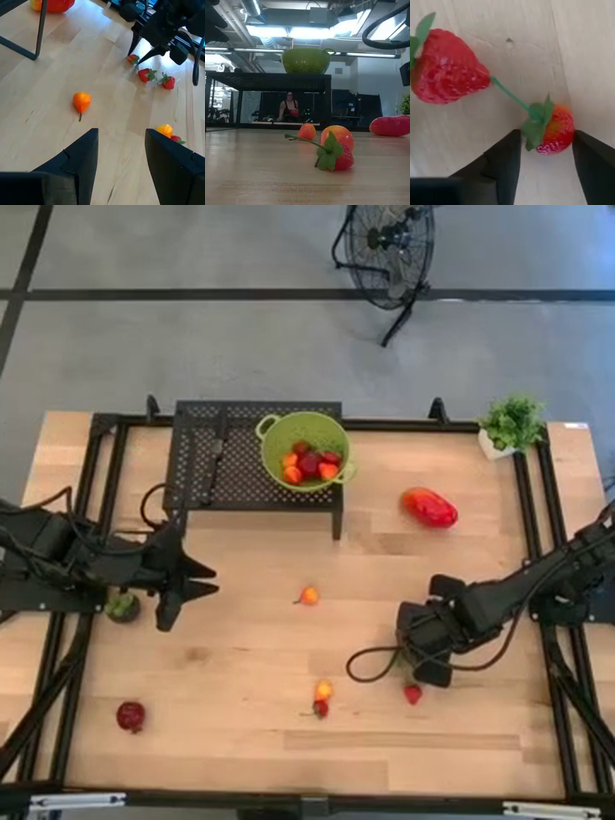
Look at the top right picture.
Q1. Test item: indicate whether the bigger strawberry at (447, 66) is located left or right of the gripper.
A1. left

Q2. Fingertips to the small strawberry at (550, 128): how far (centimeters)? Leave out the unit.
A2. 1.3

